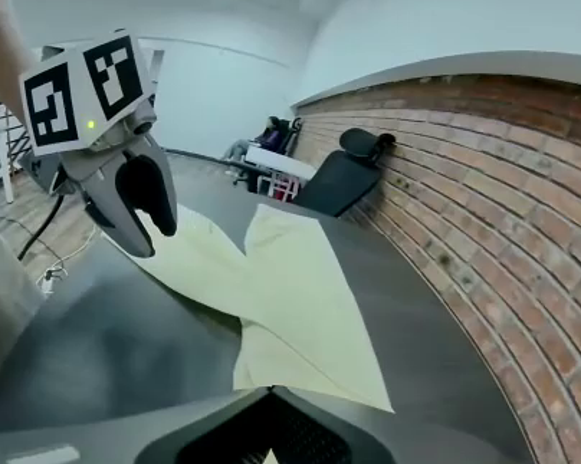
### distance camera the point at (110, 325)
17.8 cm

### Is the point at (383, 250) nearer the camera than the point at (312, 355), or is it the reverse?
The point at (312, 355)

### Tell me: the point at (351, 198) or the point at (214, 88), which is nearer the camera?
The point at (351, 198)

